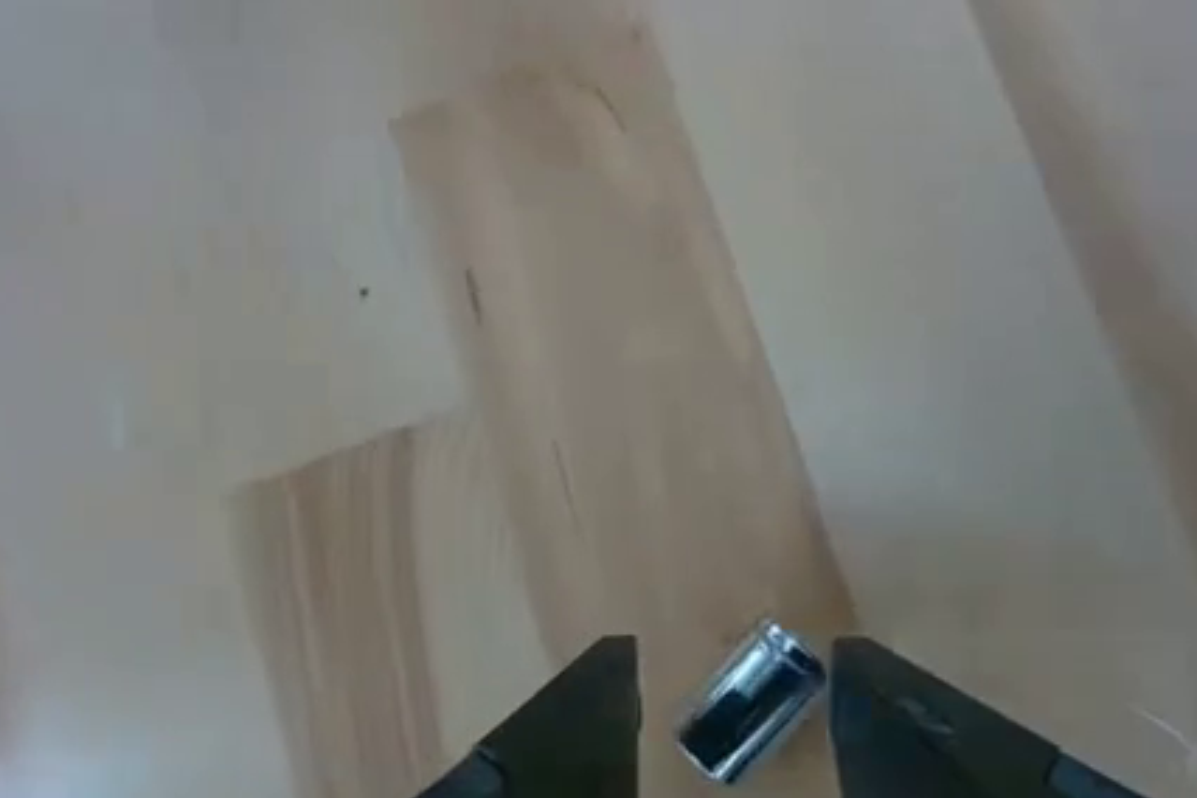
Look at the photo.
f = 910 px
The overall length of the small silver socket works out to 0.8 in.
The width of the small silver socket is 0.5 in.
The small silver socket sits 4.6 in from the camera.
